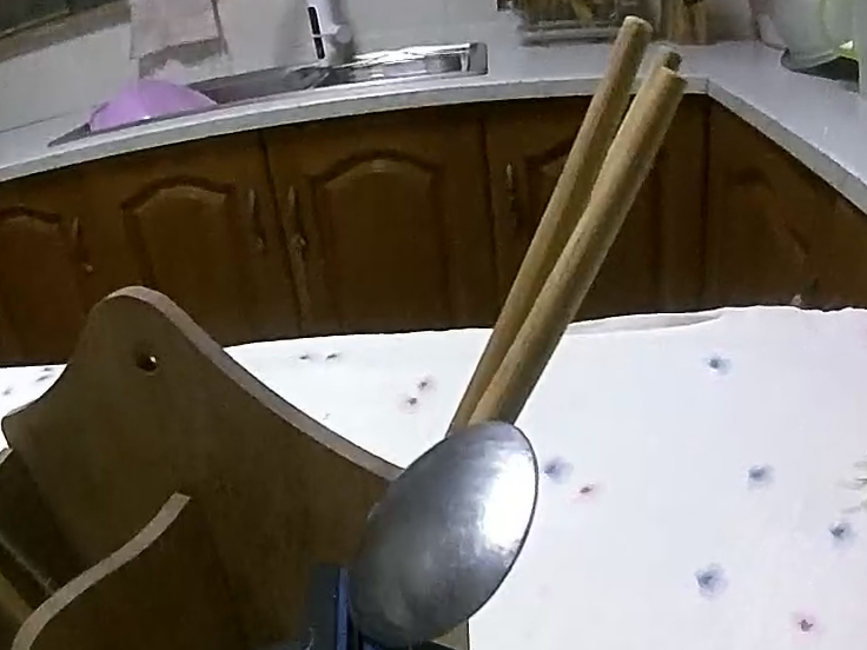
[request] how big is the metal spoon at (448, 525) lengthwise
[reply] 36 millimetres.
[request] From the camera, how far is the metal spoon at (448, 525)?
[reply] 95 millimetres.
